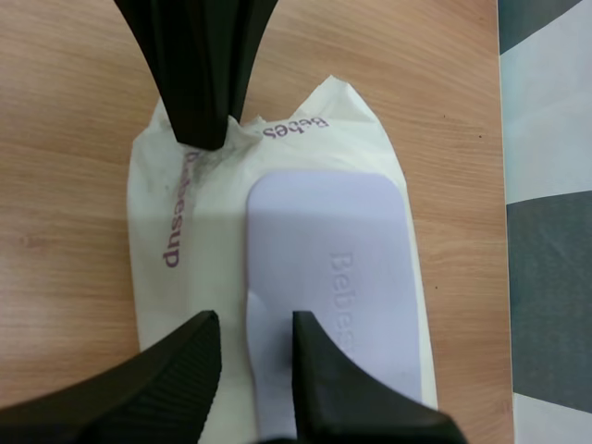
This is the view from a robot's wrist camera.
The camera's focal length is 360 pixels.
[request] the spot at (75,138) further from lens than the spot at (267,138)
(yes/no)
[reply] yes
[request] Does the spot at (72,337) or the spot at (497,147) sit farther from the camera?
[reply] The spot at (497,147).
[request] What's the depth of the spot at (258,260) in this frame, in inches?
[reply] Maybe 5.0 inches.
[request] How far from the spot at (497,147) is the spot at (258,260), in inches?
[reply] Roughly 10.9 inches in a straight line.
[request] Report the point-to-point distance between the spot at (72,337) and the spot at (267,138). (in inches)
[reply] I'd say 5.0 inches.
[request] Which one's nearer, the spot at (111,149) or the spot at (400,71)?
[reply] The spot at (111,149) is closer to the camera.
[request] Length of the straight line joining the spot at (400,71) and the spot at (111,149), in inches?
[reply] Approximately 8.3 inches.
